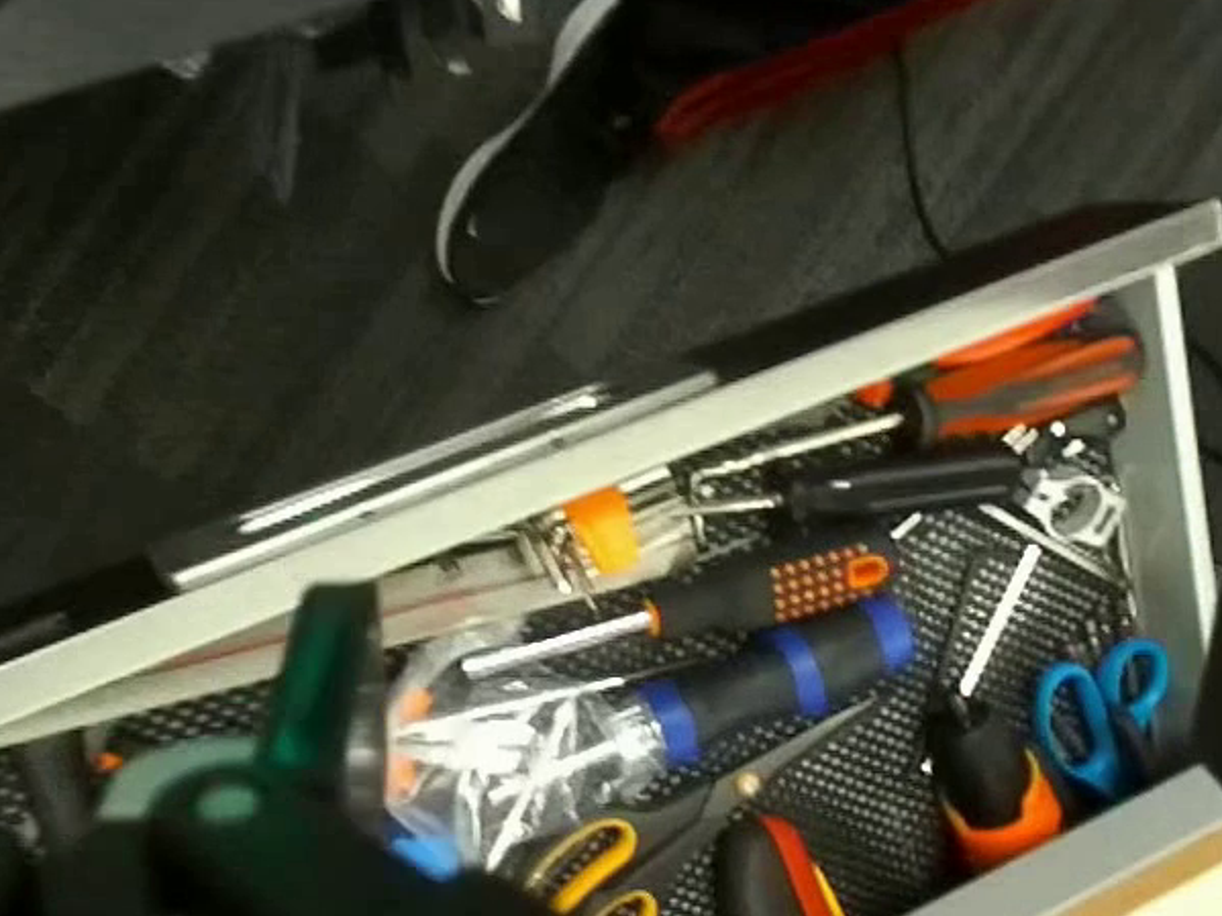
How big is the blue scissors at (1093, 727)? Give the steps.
Real size ≈ 7.0 cm
Edge pixels: (1081, 786), (1110, 649)
Size in pixels = √((1110 − 1081)² + (786 − 649)²) = 140 px
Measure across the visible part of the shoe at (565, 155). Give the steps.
Real size ≈ 10.2 cm
Edge pixels: (515, 119), (609, 187)
Size in pixels = √((609 − 515)² + (187 − 119)²) = 116 px
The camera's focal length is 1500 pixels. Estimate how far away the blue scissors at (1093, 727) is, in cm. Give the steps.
Distance = focal length × real size ÷ size in pixels = 1500 × 7.0 ÷ 140 = 75.0 cm
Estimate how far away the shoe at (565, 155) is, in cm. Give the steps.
Distance = focal length × real size ÷ size in pixels = 1500 × 10.2 ÷ 116 = 131.9 cm
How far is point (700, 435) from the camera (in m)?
0.580
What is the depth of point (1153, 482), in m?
0.710
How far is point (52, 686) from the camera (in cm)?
49.9
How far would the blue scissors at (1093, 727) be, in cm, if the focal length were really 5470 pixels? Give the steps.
Distance = focal length × real size ÷ size in pixels = 5470 × 7.0 ÷ 140 = 273.5 cm
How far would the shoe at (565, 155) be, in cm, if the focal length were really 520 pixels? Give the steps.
Distance = focal length × real size ÷ size in pixels = 520 × 10.2 ÷ 116 = 45.7 cm
